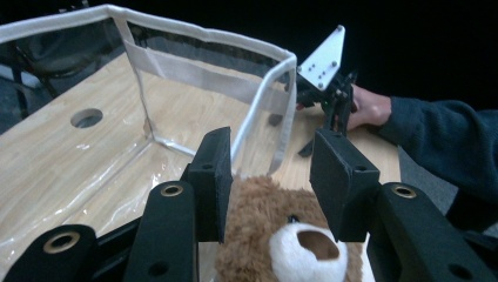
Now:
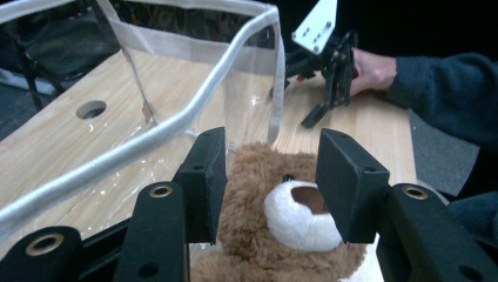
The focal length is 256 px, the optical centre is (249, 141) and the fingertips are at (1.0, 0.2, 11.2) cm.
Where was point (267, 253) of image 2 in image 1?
out of view
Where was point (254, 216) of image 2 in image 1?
[258, 256]
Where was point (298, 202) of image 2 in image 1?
[304, 247]
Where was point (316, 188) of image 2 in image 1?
[321, 233]
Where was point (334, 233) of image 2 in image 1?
[335, 279]
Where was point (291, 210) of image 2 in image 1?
[297, 255]
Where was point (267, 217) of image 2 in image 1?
[272, 259]
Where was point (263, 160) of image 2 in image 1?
[268, 196]
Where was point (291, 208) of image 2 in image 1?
[296, 252]
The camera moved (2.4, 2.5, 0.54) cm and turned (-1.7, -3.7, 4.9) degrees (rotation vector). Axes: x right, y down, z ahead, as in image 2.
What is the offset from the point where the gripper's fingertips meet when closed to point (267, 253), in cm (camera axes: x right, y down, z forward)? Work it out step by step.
In image 1: out of view, so can't triangulate
Estimated depth ≈ 18.4 cm
Right of the camera = (x − centre x) × depth ÷ focal length = (267 − 249) × 18.4 ÷ 256 = 1.3 cm
Down from the camera = (y − centre y) × depth ÷ focal length = (253 − 141) × 18.4 ÷ 256 = 8.0 cm
Offset = (right, down, depth) − fingertips = (1.3, 8.0, 18.4) − (1.0, 0.2, 11.2) = (0.3, 7.8, 7.2) cm
Between the fingers? no
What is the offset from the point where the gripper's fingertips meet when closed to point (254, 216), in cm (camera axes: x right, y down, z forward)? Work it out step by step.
In image 1: (258, 256)
Lens distortion: small
Without the rotation = (258, 256) rotated by (1.7, 3.7, -4.9) degrees = (284, 246)
Shift in x = 284 − 254 = 30 px
Pixels from centre = 284 − 249 = 35 px
Depth = (focal length × move right − pixels from centre × move ahead) ÷ shift = (256 × 2.4 − 35 × 0.54) ÷ 30 = (614.4 − 18.9) ÷ 30 = 595.5 ÷ 30 = 19.9 cm
Right of the camera = (x − centre x) × depth ÷ focal length = (254 − 249) × 19.9 ÷ 256 = 0.4 cm
Down from the camera = (y − centre y) × depth ÷ focal length = (216 − 141) × 19.9 ÷ 256 = 5.8 cm
Offset = (right, down, depth) − fingertips = (0.4, 5.8, 19.9) − (1.0, 0.2, 11.2) = (-0.6, 5.6, 8.7) cm
Between the fingers? no
